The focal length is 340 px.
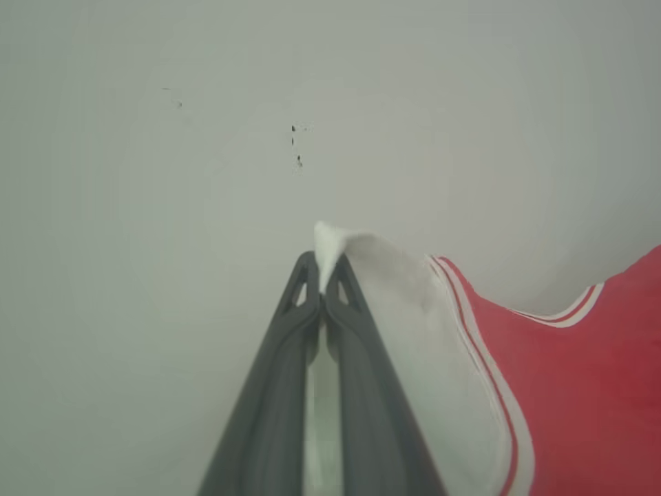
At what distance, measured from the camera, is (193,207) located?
318 mm

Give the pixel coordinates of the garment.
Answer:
(639, 386)

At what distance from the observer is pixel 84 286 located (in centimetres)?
29.3

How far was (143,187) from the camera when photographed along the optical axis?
299 mm

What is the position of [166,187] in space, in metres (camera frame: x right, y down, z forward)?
(-0.151, -0.056, 0.307)

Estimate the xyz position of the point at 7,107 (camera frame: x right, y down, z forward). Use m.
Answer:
(-0.262, -0.114, 0.258)

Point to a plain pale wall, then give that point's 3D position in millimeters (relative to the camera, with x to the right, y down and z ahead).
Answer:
(170,171), at (-149, -71, 308)

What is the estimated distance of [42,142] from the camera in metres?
0.27

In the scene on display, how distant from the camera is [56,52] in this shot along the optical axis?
0.854ft

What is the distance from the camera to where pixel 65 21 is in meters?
0.26

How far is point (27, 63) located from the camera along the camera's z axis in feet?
0.84

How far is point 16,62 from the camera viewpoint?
25.4 cm
